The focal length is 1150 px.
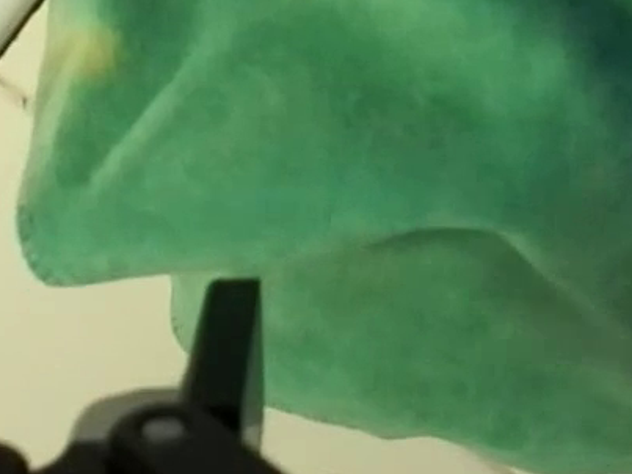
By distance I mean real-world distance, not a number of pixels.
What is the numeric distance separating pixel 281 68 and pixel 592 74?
46mm

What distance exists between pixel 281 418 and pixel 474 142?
134 millimetres

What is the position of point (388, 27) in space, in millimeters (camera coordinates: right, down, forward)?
(11, -31, 170)

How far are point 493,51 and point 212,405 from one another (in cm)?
7.3

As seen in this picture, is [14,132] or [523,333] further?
[14,132]

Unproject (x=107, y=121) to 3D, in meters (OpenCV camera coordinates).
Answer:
(-0.033, -0.019, 0.184)

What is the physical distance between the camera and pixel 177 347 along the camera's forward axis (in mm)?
287

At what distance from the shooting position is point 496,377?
21.4cm

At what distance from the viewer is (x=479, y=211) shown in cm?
17.4

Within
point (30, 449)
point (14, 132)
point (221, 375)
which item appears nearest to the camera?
point (221, 375)

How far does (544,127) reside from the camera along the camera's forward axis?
0.169 m

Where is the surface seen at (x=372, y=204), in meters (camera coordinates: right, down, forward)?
(0.008, -0.005, 0.169)

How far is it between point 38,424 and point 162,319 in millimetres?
53

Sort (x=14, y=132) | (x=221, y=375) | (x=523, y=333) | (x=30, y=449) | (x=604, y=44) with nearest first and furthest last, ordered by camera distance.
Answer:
(x=221, y=375), (x=604, y=44), (x=523, y=333), (x=14, y=132), (x=30, y=449)

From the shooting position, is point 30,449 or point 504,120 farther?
point 30,449

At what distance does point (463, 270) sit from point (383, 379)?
32 millimetres

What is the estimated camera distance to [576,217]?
0.571ft

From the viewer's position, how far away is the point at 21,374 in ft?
0.991

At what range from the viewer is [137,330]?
0.942 ft

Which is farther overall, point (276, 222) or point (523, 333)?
point (523, 333)

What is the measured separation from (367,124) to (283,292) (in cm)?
4.9

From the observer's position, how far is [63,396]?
0.303 metres

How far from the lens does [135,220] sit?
0.181 metres
